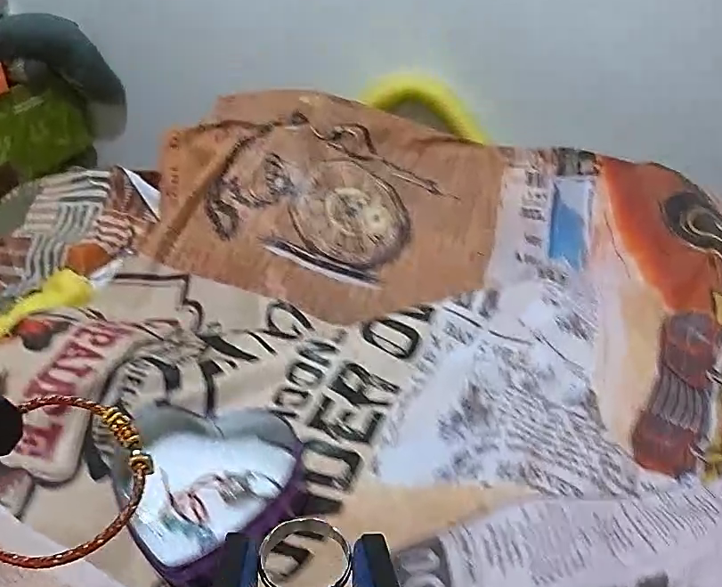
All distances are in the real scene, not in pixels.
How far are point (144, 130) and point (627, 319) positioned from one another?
5.187 feet

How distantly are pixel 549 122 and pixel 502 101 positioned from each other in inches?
4.87

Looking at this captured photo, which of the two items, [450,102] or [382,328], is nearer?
[382,328]

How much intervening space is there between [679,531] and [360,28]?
1.31 metres

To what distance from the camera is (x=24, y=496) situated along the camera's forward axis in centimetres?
26.3

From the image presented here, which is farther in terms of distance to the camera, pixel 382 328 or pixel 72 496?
pixel 382 328

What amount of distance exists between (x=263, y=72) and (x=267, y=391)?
1.28 m

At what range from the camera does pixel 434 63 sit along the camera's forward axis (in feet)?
4.18

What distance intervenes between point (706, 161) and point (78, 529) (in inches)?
56.83

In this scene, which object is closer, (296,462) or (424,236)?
(296,462)

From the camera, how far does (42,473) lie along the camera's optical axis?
0.918 feet

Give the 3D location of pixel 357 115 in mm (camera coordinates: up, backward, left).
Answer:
(233, -691, 0)

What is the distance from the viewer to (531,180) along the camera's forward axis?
698mm

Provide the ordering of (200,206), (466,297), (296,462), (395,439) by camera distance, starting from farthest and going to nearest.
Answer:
(200,206)
(466,297)
(395,439)
(296,462)

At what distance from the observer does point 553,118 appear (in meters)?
1.25

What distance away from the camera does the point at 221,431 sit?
0.924 ft

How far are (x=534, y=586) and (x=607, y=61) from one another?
4.138ft

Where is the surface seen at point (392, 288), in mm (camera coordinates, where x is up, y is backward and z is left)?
(6, -540, -30)

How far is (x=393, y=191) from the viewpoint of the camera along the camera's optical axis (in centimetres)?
61.9

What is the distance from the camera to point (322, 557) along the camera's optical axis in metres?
0.24

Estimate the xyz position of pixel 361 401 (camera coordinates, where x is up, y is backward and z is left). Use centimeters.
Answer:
(-6.6, -33.3, -0.1)

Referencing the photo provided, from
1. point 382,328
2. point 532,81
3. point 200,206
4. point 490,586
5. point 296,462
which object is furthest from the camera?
point 532,81

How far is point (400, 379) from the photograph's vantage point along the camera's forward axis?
13.84 inches
